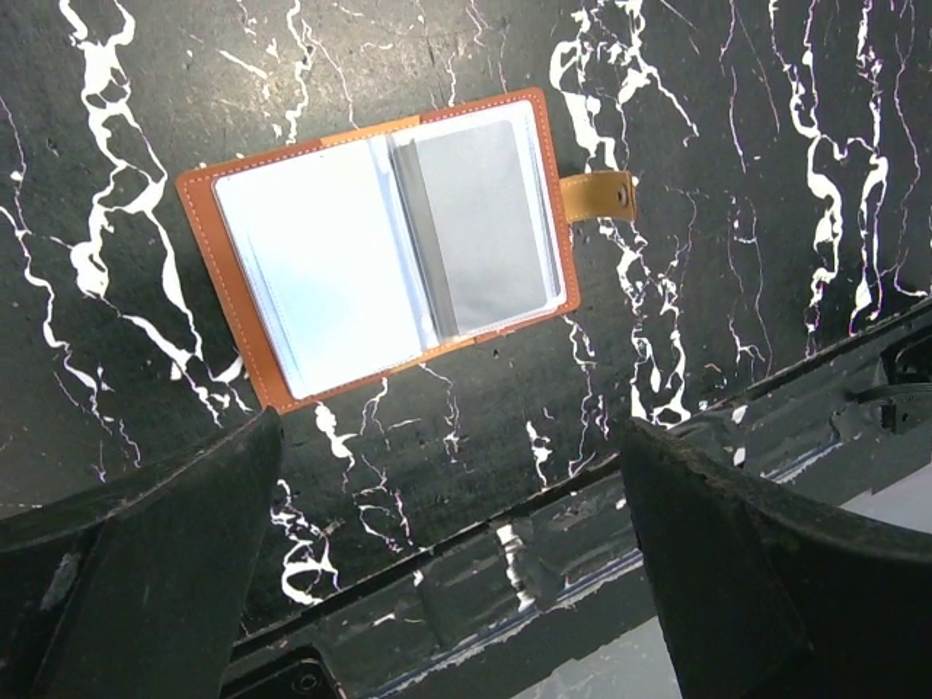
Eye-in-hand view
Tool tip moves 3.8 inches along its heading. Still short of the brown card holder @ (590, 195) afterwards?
yes
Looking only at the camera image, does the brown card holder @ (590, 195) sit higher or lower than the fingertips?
higher
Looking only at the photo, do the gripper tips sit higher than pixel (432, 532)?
yes
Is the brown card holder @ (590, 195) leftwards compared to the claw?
no
